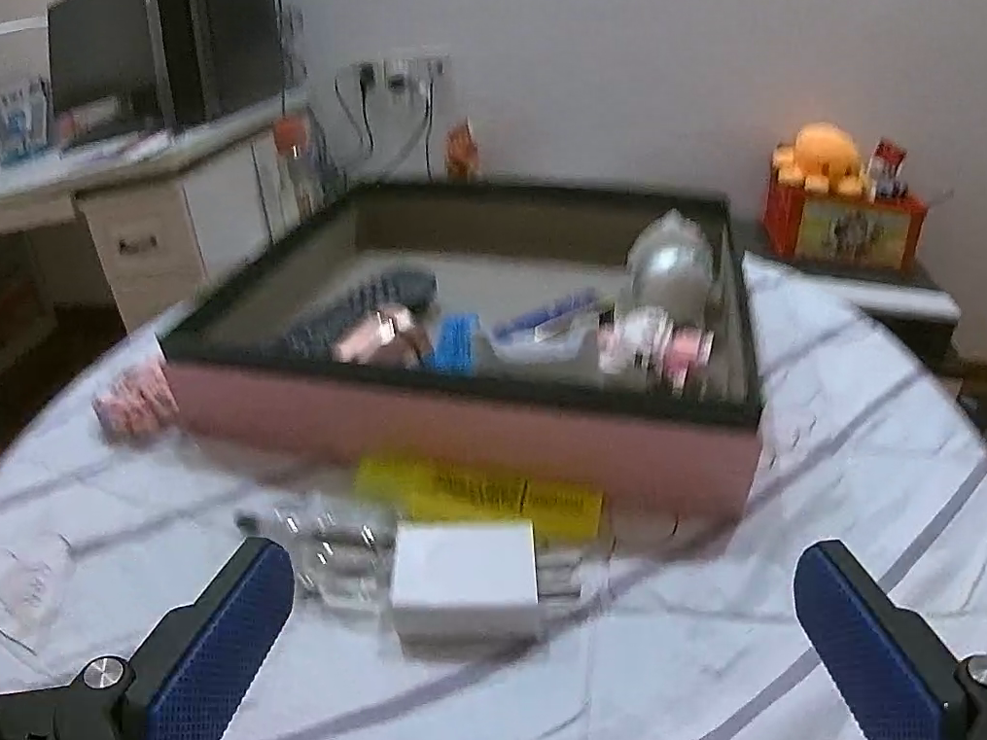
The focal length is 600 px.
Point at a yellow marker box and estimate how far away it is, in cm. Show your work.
Position in the image: (424, 488)
Edge pixels: (356, 479), (600, 518)
Apparent size = √((600 - 356)² + (518 - 479)²) = 247 px
Actual size ≈ 9.9 cm
Distance = focal length × actual size / apparent size = 600 × 9.9 / 247 = 24.0 cm
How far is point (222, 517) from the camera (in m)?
0.227
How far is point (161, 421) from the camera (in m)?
0.275
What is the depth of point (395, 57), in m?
1.193
